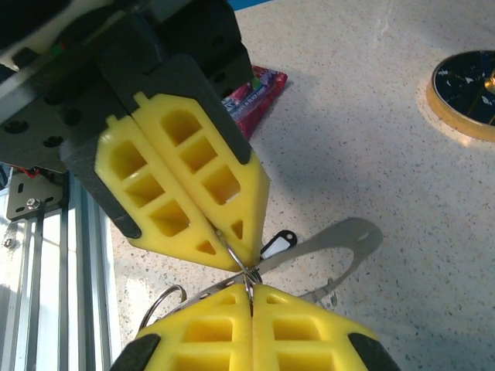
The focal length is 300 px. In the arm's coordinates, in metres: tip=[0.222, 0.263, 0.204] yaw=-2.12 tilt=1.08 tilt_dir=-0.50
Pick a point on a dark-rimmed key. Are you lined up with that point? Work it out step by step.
Dark-rimmed key: at (278, 243)
Where the gripper would land, going straight down: (272, 365)
Offset right in the image ≈ 0.011 m
Offset up in the image ≈ 0.107 m
Image right, in the arm's axes = (cos(yaw), sin(yaw)) = (cos(-2.12), sin(-2.12)) = (-0.522, -0.853)
Image up, in the arm's axes = (-sin(yaw), cos(yaw)) = (0.853, -0.522)
Move = offset right · image right + offset up · image up = 0.011 · (-0.522, -0.853) + 0.107 · (0.853, -0.522) = (0.086, -0.065) m
New position = tip + move = (0.222, 0.263) + (0.086, -0.065) = (0.308, 0.198) m
Length of the move = √(0.086² + (-0.065)²) = 0.108 m
Lined up (within 0.02 m)? 0.108 ≥ 0.02, so no
